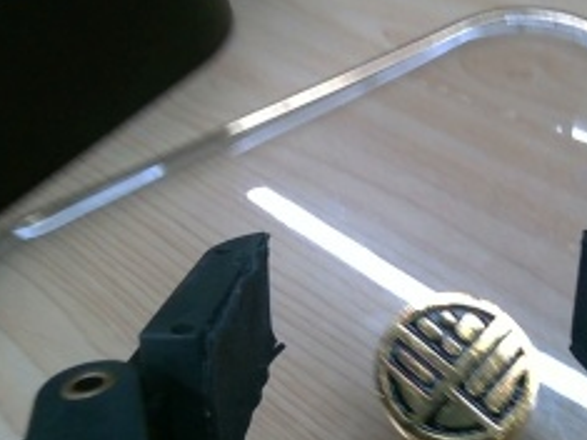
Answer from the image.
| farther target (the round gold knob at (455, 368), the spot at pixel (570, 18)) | The spot at pixel (570, 18) |
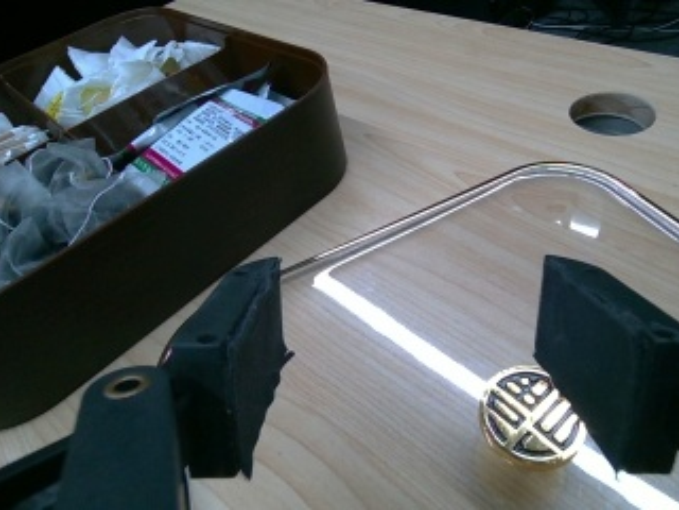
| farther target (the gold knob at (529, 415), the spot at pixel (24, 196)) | The spot at pixel (24, 196) |
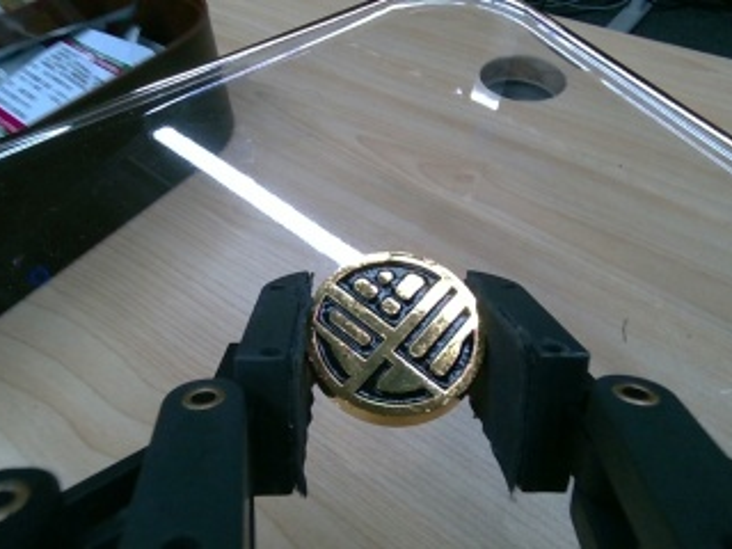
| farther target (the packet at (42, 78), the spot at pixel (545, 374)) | The packet at (42, 78) |
